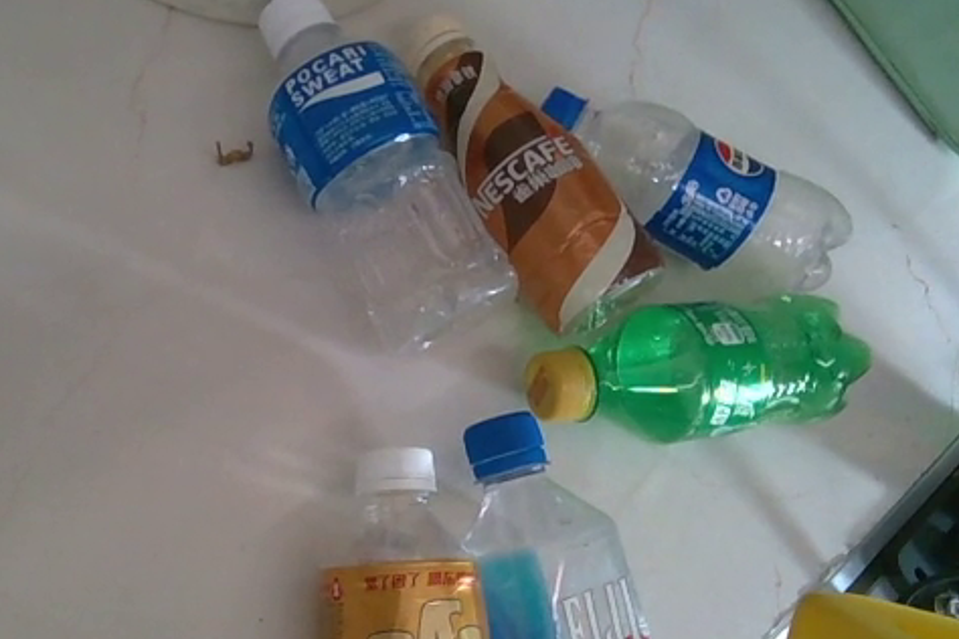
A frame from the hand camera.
Q: What would you say the width of the green bottle is? I need it in millimeters. Tell me briefly.
A: About 56 millimetres.
Q: depth from camera for the blue label at column 349, row 102
I need it in millimeters. Tell me briefly.
A: 312 millimetres.
